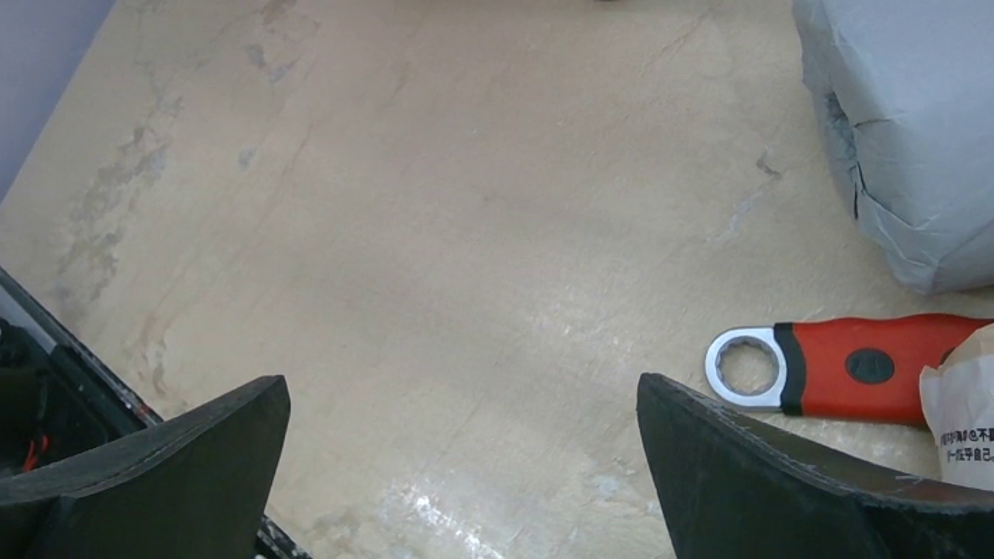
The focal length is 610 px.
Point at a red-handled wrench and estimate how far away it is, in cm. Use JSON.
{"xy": [851, 361], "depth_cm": 21.2}
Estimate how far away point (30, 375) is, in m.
0.444
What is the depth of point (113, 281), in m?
0.475
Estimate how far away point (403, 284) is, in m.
0.336
